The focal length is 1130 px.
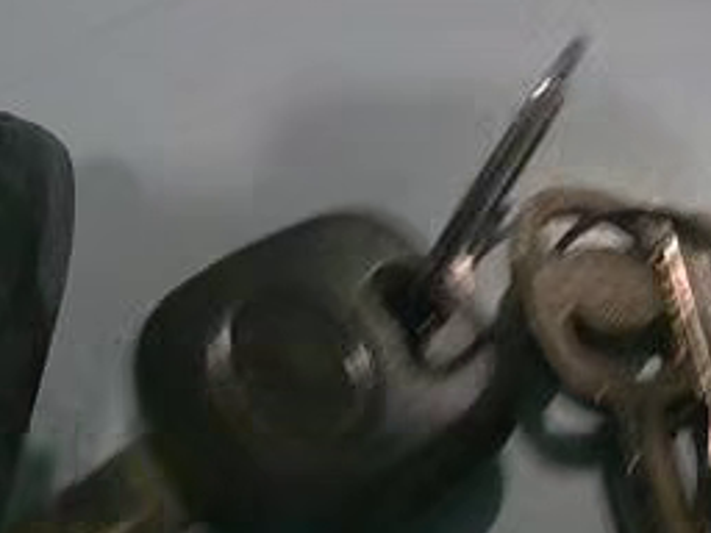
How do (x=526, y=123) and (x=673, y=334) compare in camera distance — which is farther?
(x=526, y=123)

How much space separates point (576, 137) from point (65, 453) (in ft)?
0.21

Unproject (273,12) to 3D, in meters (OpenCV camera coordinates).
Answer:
(-0.011, -0.033, 0.145)

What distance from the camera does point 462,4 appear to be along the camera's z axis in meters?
0.14

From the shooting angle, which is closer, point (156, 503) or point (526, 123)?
point (156, 503)

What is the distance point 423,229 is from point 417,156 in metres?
0.01

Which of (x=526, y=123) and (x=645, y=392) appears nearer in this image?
(x=645, y=392)

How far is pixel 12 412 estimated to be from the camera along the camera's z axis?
0.287 ft

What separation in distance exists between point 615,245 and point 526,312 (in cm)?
1.2

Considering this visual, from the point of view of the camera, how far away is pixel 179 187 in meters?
0.13

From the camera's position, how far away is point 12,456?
90 mm

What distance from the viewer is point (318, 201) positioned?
0.13 metres

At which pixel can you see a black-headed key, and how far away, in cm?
(301,384), 9.6 cm

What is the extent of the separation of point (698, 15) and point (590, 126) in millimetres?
23

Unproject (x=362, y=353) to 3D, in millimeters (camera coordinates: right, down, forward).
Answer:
(0, 7, 98)

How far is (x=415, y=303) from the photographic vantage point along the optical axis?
4.06 inches

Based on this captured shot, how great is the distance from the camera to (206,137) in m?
0.13

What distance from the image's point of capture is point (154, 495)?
0.10 metres
